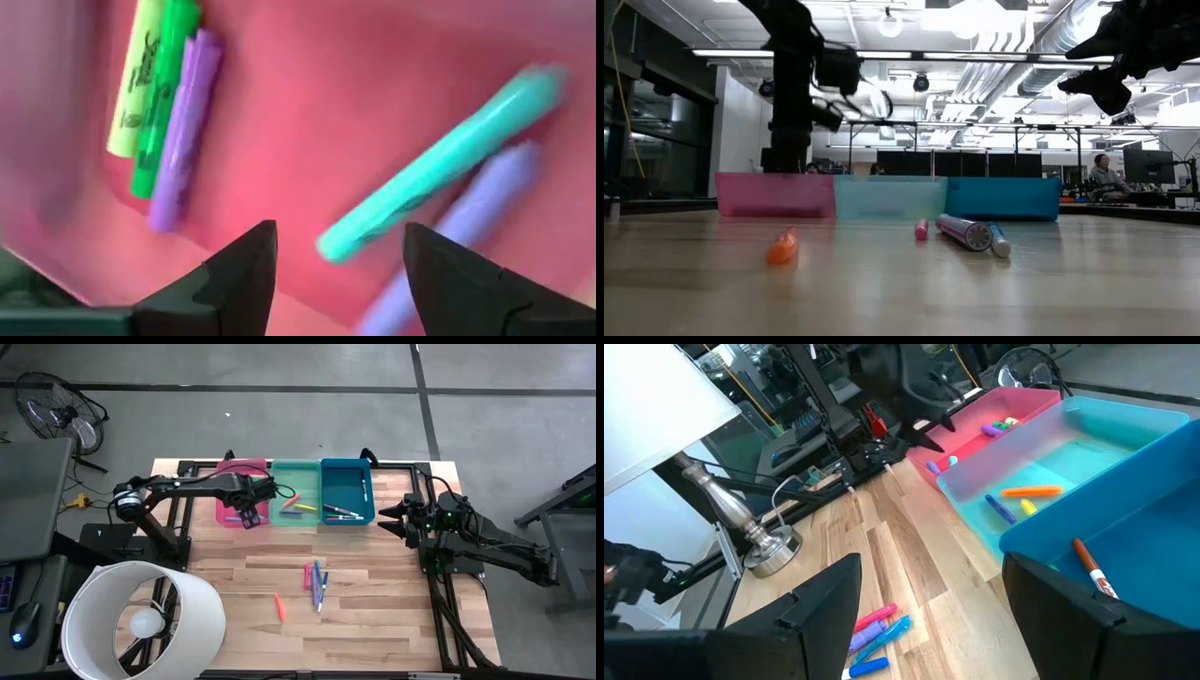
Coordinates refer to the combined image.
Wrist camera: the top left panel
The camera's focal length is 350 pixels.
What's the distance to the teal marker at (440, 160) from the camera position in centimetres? 14.6 centimeters
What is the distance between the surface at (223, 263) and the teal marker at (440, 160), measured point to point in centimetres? 10.8 centimeters
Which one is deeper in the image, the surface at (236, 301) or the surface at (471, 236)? The surface at (471, 236)
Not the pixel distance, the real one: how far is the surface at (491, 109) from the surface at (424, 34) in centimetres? 4.4 centimeters
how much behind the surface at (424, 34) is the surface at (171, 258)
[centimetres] 7.7 centimeters
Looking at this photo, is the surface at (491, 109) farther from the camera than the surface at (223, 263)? Yes
